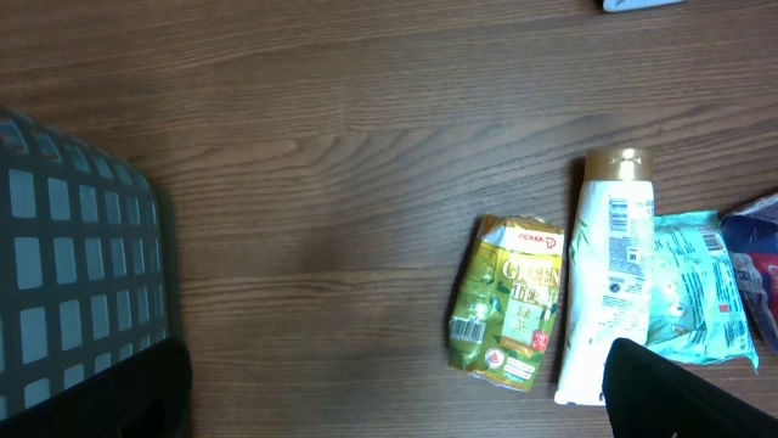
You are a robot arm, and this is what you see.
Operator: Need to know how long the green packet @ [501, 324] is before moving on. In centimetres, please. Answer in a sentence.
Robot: The span of the green packet @ [501, 324] along its longest direction is 12.8 centimetres.
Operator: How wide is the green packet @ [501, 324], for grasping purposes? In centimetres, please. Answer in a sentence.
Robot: A grasp on the green packet @ [501, 324] requires a jaw opening of about 7.5 centimetres.
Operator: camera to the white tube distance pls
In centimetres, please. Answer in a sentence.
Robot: The camera is separated from the white tube by 30.7 centimetres.
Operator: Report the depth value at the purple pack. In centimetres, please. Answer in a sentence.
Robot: In this image, the depth of the purple pack is roughly 30.1 centimetres.
